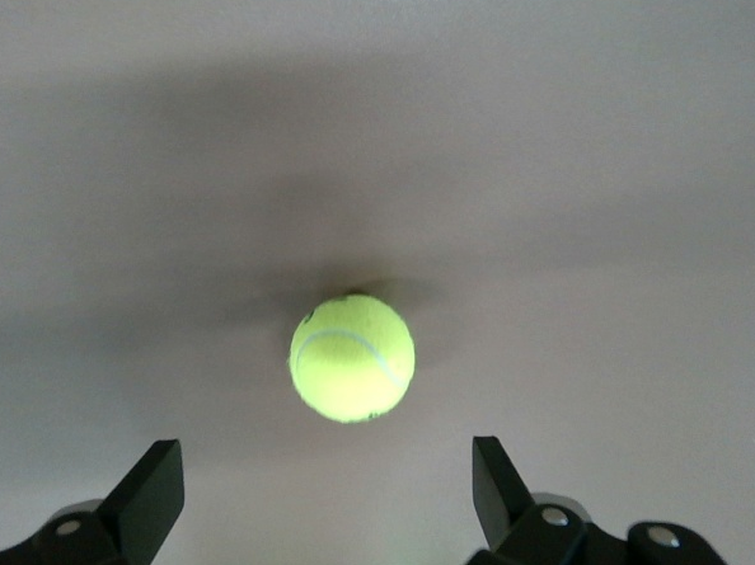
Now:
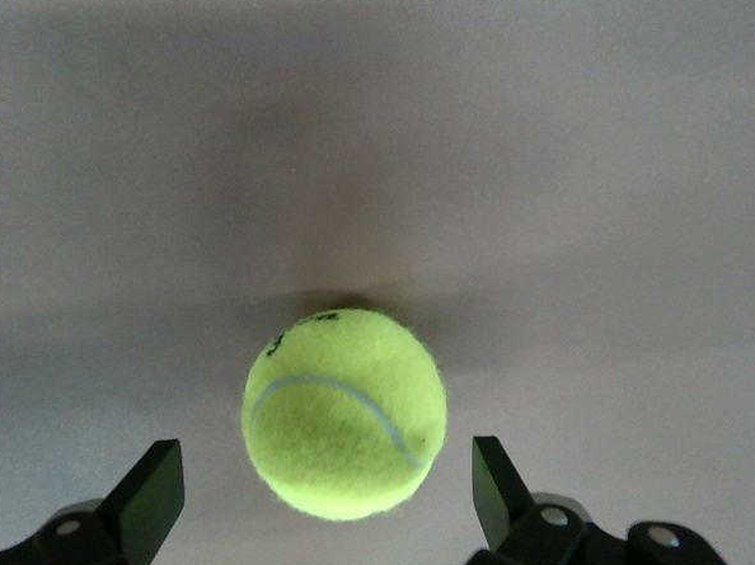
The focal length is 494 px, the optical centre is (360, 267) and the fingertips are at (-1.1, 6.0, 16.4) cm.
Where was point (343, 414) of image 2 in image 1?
[351, 349]
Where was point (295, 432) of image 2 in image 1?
[324, 360]
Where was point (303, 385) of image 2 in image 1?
[327, 336]
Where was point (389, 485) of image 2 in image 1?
[380, 395]
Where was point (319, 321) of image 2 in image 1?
[335, 302]
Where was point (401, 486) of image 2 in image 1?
[388, 397]
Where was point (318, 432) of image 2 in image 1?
[337, 359]
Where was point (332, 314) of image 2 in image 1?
[342, 298]
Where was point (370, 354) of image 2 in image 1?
[366, 317]
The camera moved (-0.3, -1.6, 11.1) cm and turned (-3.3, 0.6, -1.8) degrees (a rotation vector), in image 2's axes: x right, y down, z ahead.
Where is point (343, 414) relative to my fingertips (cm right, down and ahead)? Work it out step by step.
Same point in image 1: (351, 349)
Lens distortion: small
Corrected for the turn = (351, 349) rotated by (3.3, -0.6, 1.8) degrees = (344, 320)
Shift in y = 320 - 414 = -94 px
Pixels from centre = 320 - 267 = 53 px
Depth = (focal length * move down - pixels from centre * move ahead) / shift = (494 * (-1.6) - 53 * 11.1) / (-94) = (-790.4 - 588.3) / (-94) = -1378.7 / (-94) = 14.7 cm
Right of the camera = (x - centre x) * depth / focal length = (343 - 360) * 14.7 / 494 = -0.5 cm
Down from the camera = (y - centre y) * depth / focal length = (414 - 267) * 14.7 / 494 = 4.4 cm
Offset = (right, down, depth) - fingertips = (-0.5, 4.4, 14.7) - (-1.1, 6.0, 16.4) = (0.6, -1.6, -1.7) cm
Between the fingers? maybe
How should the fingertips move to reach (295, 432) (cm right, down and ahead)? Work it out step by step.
Same point in image 1: (324, 360)
Lens distortion: small
Corrected for the turn = (324, 360) rotated by (3.3, -0.6, 1.8) degrees = (317, 330)
Shift in y = 330 - 432 = -102 px
Pixels from centre = 330 - 267 = 63 px
Depth = (focal length * move down - pixels from centre * move ahead) / shift = (494 * (-1.6) - 63 * 11.1) / (-102) = (-790.4 - 699.3) / (-102) = -1489.7 / (-102) = 14.6 cm
Right of the camera = (x - centre x) * depth / focal length = (295 - 360) * 14.6 / 494 = -1.9 cm
Down from the camera = (y - centre y) * depth / focal length = (432 - 267) * 14.6 / 494 = 4.9 cm
Offset = (right, down, depth) - fingertips = (-1.9, 4.9, 14.6) - (-1.1, 6.0, 16.4) = (-0.8, -1.1, -1.8) cm
Between the fingers? maybe
